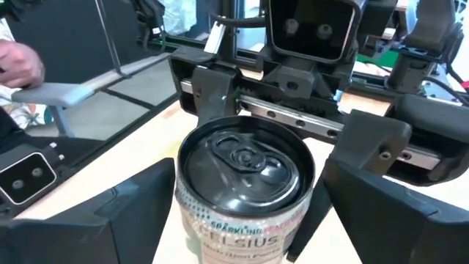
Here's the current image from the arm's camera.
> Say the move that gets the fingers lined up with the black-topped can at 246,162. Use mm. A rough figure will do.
Left: 5 mm, up: 10 mm
